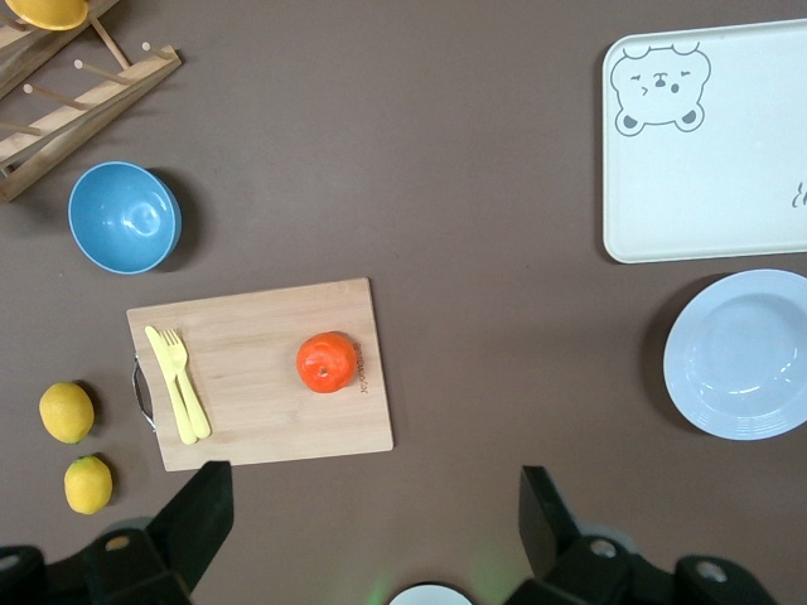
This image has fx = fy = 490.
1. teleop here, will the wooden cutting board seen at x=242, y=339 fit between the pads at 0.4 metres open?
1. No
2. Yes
2
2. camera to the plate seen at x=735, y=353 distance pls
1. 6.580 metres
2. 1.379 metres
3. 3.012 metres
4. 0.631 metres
4
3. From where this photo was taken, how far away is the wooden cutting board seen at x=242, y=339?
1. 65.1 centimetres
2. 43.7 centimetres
1
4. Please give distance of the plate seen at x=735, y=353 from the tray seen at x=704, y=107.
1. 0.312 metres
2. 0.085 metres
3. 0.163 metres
1
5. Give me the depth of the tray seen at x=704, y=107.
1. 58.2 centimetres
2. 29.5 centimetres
1
